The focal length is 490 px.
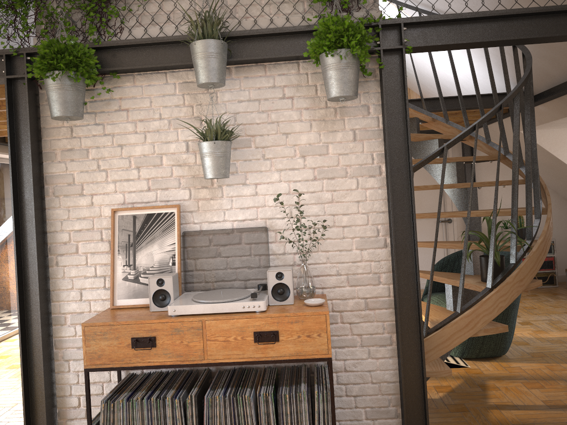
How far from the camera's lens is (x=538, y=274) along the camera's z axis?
7.07m

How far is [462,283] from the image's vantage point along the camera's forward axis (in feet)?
9.95

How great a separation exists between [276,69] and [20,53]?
1.52 m

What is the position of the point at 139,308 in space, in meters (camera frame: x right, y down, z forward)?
(-0.82, 0.66, 2.79)

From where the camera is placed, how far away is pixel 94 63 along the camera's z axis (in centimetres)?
279

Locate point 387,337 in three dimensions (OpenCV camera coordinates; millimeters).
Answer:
(612, 858, 2877)

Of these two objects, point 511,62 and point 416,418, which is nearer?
point 416,418

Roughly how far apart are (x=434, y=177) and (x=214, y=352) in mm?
2796

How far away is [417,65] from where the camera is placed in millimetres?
6503

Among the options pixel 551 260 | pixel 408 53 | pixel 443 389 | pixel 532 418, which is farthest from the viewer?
pixel 551 260

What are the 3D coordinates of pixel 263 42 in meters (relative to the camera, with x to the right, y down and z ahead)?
(-0.12, -0.88, 2.89)

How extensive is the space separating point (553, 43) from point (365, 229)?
262 centimetres

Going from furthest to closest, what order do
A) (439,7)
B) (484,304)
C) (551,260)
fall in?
(551,260)
(439,7)
(484,304)

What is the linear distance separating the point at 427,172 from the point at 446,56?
2.28 metres

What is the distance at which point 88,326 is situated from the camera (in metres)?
2.50

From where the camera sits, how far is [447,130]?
4.93 m

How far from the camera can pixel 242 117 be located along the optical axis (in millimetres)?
2932

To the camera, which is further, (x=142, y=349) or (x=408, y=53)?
(x=408, y=53)

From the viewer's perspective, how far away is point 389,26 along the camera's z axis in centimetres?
284

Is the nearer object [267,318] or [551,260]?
[267,318]

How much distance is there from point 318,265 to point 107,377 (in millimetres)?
1442

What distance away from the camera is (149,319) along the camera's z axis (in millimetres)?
2513

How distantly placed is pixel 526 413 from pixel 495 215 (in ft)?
4.49
